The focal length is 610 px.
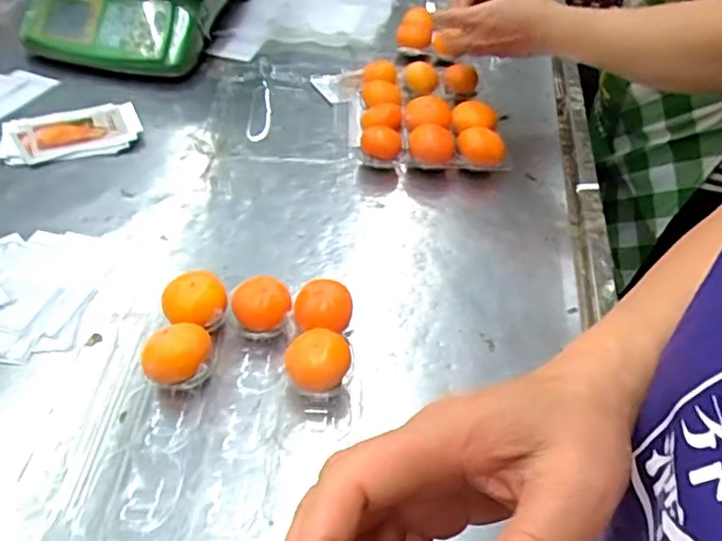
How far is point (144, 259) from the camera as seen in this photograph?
56.6cm

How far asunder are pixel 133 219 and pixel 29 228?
96mm

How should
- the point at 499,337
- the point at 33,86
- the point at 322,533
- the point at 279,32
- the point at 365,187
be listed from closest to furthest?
the point at 322,533, the point at 499,337, the point at 365,187, the point at 33,86, the point at 279,32

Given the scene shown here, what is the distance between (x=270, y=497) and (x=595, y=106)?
717 millimetres

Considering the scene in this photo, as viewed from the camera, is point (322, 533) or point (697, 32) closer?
point (322, 533)

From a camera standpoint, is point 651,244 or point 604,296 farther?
point 651,244

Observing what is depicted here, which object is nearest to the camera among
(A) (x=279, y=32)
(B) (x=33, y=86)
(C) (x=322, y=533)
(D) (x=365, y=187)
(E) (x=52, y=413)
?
(C) (x=322, y=533)

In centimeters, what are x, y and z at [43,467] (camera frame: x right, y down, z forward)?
(-21.7, 13.5, 41.6)

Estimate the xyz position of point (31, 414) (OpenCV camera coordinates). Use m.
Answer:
(-0.245, 0.107, 0.452)

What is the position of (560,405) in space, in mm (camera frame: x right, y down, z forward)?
(73, 49, 223)

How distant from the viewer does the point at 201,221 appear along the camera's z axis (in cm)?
61.7

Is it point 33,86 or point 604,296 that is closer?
point 604,296

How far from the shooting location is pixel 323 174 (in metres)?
0.667

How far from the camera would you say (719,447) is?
0.604 feet

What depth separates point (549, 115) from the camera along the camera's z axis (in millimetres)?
791

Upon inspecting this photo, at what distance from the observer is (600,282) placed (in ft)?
1.738

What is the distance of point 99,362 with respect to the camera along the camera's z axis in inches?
19.09

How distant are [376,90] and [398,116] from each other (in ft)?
0.188

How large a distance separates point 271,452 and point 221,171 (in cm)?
35.8

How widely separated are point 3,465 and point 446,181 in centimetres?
48.9

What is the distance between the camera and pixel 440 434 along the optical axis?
8.30 inches

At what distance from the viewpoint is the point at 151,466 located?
16.10 inches

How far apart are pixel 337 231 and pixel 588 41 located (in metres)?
0.302
